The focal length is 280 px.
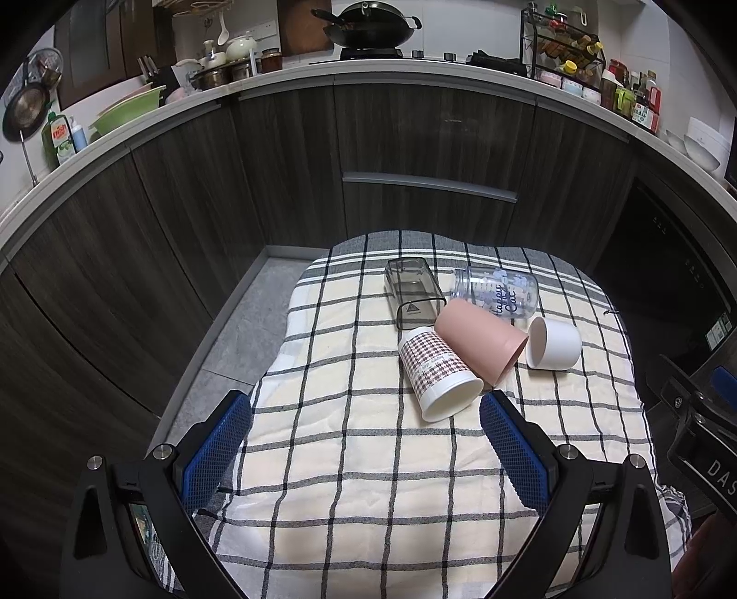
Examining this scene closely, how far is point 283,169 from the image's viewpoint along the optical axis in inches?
35.48

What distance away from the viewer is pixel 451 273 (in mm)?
459

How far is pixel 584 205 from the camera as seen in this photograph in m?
0.708

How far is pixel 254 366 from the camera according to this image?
36.03 inches

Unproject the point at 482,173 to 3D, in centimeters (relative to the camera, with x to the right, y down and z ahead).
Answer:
(37.2, -43.9, 76.6)

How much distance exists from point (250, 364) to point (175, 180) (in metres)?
0.651

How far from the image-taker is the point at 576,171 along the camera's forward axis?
0.636m

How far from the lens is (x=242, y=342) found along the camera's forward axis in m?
0.977

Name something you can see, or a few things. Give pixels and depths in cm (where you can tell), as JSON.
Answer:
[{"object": "grey floor", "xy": [244, 332], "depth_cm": 100.7}, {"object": "white cup", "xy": [552, 343], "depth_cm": 28.9}, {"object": "smoky square cup", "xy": [412, 295], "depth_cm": 35.7}, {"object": "clear printed glass", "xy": [494, 293]}, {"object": "checked cloth", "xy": [350, 443], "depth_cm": 28.8}, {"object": "houndstooth paper cup", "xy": [435, 371], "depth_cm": 27.6}]

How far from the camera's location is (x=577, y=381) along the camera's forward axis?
0.312 metres

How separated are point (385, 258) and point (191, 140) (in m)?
0.705

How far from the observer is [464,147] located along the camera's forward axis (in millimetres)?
716

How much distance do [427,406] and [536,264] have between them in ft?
1.264

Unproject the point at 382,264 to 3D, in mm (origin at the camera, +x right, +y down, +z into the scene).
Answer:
(30, -81, 478)

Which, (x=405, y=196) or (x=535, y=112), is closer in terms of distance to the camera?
(x=535, y=112)

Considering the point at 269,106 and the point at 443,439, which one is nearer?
the point at 443,439

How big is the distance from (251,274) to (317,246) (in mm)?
304

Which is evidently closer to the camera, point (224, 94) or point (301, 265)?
point (224, 94)
